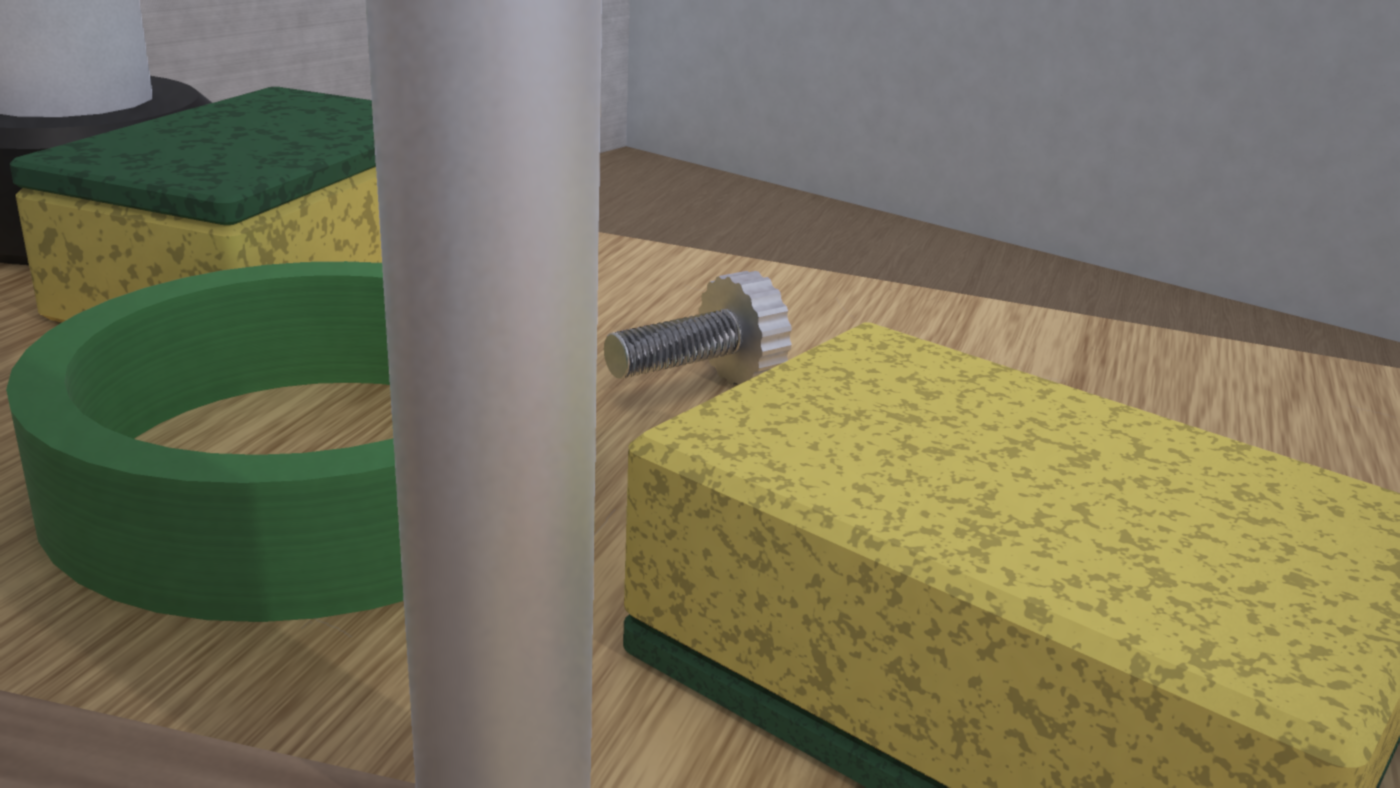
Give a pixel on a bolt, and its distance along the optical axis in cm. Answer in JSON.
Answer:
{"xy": [719, 335], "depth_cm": 26.2}

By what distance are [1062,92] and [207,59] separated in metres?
1.983

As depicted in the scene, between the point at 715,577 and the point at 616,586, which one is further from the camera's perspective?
the point at 616,586

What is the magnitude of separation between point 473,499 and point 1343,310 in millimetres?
3080

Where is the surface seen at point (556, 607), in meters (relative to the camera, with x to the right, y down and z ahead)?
(-0.014, 0.021, 0.125)

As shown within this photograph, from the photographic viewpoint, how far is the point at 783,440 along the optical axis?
171 millimetres

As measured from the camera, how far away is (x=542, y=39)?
10.1 cm

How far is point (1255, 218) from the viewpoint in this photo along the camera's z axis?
9.418 feet

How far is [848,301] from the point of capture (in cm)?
32.1

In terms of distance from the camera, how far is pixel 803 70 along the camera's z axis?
347.9 cm

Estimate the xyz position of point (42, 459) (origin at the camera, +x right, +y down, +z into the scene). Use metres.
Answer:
(-0.099, 0.010, 0.188)

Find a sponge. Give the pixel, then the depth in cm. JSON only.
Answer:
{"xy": [200, 196], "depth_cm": 25.4}

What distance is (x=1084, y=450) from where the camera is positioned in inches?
6.81

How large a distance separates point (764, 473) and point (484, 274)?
0.065m

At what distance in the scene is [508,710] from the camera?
0.128 m

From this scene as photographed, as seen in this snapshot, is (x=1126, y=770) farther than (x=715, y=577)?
No

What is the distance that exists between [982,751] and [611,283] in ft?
0.652

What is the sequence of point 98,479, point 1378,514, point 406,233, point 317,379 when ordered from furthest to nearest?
point 317,379 → point 98,479 → point 1378,514 → point 406,233

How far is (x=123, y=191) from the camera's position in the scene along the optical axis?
0.854 feet
